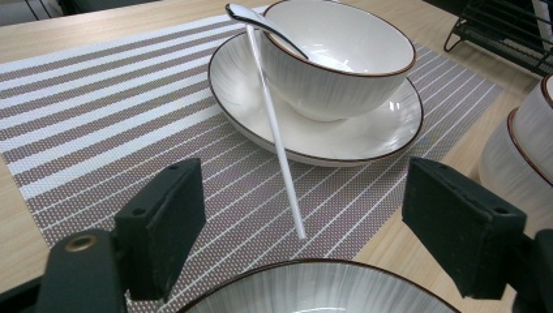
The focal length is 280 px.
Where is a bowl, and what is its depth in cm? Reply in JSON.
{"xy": [334, 88], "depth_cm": 17.8}
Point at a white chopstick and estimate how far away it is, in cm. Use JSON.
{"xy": [281, 153], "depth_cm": 17.1}
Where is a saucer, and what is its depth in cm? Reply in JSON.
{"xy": [344, 142], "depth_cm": 22.7}
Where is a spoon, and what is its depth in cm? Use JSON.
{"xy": [240, 13], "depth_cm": 17.0}
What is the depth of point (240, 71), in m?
0.263
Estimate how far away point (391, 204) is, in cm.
20.6
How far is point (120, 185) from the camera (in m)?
0.181
